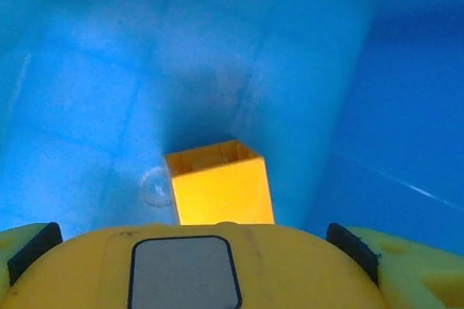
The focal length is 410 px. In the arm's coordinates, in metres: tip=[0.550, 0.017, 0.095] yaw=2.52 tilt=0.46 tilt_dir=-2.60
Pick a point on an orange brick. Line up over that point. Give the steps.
Orange brick: at (218, 187)
Where the gripper would land: (194, 246)
Gap right in the image ≈ 0.017 m
Gap up in the image ≈ 0.001 m
Image right, in the arm's axes = (cos(yaw), sin(yaw)) = (cos(2.52), sin(2.52)) = (-0.813, 0.582)
Image up, in the arm's axes = (-sin(yaw), cos(yaw)) = (-0.582, -0.813)
Move = gap right × image right + gap up × image up = 0.017 × (-0.813, 0.582) + 0.001 × (-0.582, -0.813) = (-0.014, 0.009) m
Goal = tip + move = (0.550, 0.017) + (-0.014, 0.009) = (0.536, 0.026) m
Distance to move = √((-0.014)² + 0.009²) = 0.017 m
Lined up to begin with (within 0.02 m)? 0.017 < 0.02, so yes
